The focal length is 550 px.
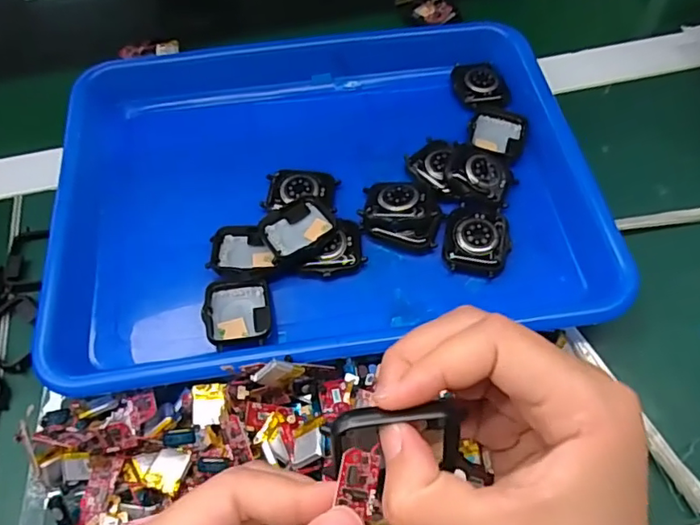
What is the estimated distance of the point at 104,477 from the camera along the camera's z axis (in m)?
0.266

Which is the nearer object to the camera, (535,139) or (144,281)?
(144,281)

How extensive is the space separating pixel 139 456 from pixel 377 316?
0.144 meters

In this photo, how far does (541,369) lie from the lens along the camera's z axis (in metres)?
0.167

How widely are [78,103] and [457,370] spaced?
0.324 meters

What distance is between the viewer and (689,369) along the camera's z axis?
1.026 ft

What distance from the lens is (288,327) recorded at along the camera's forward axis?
30.6cm

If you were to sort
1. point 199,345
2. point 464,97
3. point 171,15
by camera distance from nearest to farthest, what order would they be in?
point 199,345, point 464,97, point 171,15

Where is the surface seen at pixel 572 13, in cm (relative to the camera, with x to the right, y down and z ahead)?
(72.6, -81.5, 180.0)

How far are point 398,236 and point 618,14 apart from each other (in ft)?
5.771

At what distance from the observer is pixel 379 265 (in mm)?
334

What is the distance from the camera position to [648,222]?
1.194 ft

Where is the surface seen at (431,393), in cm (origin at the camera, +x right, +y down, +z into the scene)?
(2.5, 4.0, 17.2)

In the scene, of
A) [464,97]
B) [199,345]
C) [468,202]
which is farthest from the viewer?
[464,97]

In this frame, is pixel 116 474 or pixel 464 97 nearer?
pixel 116 474

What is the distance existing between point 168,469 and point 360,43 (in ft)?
1.033

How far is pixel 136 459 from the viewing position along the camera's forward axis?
0.901 ft

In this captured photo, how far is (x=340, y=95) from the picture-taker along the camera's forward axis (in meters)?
0.407

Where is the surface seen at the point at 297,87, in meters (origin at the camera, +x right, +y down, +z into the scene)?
(-0.040, -0.133, 0.413)

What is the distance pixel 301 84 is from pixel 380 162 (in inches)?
3.93

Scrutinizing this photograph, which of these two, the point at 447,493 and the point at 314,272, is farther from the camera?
the point at 314,272

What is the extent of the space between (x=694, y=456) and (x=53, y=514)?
32.6 centimetres

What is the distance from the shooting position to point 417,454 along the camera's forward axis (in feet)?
0.554
